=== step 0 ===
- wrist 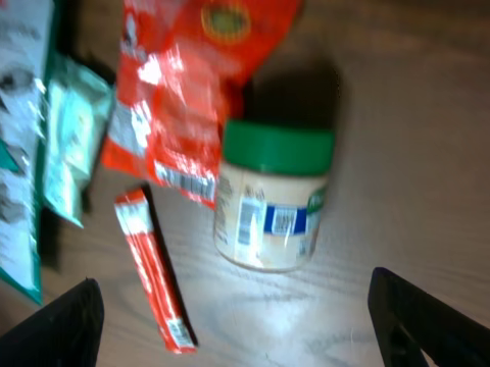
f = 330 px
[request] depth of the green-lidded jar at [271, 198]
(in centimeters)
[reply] 17.8
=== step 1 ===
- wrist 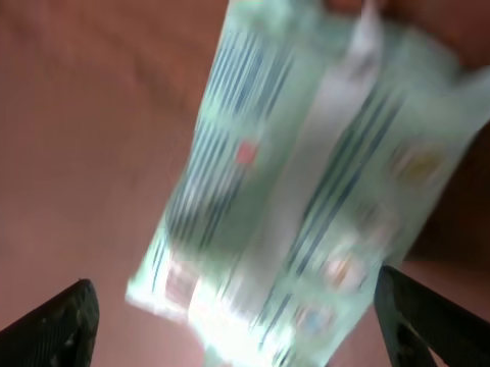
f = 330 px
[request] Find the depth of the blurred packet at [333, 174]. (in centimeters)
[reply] 10.9
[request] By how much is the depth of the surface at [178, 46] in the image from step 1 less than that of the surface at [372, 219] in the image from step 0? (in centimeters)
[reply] 10.8
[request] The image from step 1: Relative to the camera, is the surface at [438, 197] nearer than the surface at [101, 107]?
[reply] yep
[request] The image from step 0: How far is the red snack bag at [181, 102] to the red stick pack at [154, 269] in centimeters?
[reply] 14.7
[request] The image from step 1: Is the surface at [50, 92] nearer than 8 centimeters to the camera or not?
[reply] nope
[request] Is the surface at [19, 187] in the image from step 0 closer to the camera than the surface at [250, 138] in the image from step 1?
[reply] nope
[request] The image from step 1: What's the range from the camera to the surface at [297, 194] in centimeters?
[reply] 11.4
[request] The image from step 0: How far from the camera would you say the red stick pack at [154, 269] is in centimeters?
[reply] 27.5
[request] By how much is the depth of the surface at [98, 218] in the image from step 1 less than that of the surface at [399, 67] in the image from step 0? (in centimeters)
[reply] 5.4
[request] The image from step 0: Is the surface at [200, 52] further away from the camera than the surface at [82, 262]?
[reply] nope
